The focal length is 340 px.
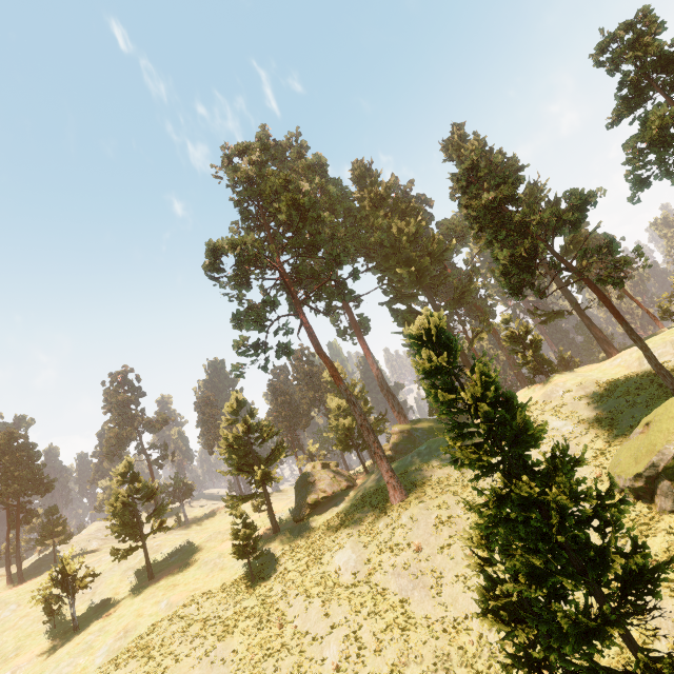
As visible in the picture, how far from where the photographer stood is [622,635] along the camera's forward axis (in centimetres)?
1008

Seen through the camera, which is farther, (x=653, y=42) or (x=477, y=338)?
(x=477, y=338)

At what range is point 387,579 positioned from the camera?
79.4 feet

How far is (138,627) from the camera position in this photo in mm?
28844

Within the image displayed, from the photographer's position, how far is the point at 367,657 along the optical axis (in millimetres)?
19688

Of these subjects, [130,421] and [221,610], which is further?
[130,421]

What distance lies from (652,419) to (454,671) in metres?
17.7

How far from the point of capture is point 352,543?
2852 cm

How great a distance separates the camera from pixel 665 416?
18438 mm

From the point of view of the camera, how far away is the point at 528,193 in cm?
4238

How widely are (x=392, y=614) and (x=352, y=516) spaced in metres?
11.4

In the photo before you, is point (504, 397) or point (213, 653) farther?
point (213, 653)

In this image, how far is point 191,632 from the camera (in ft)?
84.3

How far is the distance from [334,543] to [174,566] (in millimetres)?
23622

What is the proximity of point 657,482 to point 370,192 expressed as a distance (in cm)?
5348

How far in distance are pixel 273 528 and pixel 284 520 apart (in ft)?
20.4

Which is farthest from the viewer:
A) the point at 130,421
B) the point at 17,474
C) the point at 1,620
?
the point at 130,421

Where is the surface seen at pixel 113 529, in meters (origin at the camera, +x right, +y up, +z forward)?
(-24.84, -21.33, 37.41)

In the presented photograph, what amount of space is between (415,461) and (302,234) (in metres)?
28.9

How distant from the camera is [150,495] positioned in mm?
41531

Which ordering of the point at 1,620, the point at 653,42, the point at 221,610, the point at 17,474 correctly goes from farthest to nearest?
the point at 17,474, the point at 1,620, the point at 221,610, the point at 653,42

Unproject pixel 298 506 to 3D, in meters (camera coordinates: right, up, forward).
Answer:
(-4.42, -19.45, 38.78)

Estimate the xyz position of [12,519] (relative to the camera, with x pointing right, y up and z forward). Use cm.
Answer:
(-5372, -3021, 5572)
